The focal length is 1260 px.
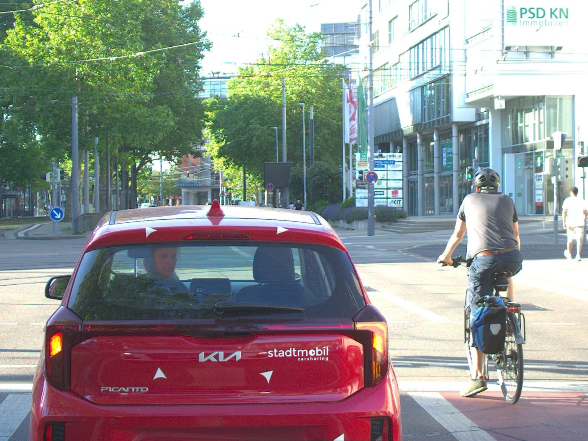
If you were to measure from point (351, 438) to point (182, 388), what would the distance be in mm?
722

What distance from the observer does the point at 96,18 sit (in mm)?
62081

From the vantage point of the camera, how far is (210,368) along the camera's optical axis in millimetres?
5102

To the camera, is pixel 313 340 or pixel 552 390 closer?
pixel 313 340

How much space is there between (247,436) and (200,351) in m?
0.39

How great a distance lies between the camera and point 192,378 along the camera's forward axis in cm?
509

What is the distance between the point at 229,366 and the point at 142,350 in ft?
1.17

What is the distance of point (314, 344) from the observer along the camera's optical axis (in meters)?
5.16

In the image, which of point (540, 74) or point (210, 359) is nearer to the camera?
point (210, 359)

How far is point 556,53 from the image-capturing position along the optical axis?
66.6 metres

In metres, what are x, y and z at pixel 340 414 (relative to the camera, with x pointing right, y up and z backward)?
(0.19, -0.79, -5.19)

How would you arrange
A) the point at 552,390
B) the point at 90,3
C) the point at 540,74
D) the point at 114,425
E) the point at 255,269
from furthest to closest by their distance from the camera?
the point at 540,74 > the point at 90,3 > the point at 552,390 > the point at 255,269 > the point at 114,425

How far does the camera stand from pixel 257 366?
5.10 m

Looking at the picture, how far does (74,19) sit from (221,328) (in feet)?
194

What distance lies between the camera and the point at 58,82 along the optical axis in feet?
212

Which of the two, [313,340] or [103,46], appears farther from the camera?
[103,46]

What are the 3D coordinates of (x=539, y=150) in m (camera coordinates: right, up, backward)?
(13.59, 3.87, -69.72)

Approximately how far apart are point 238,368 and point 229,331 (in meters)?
0.15

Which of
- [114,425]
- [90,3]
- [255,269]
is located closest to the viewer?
[114,425]

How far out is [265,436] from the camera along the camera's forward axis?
509cm

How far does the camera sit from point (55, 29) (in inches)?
2533

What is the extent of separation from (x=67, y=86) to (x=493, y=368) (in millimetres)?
56827

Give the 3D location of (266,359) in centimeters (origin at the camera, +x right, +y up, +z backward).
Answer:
(-11, -56, -514)
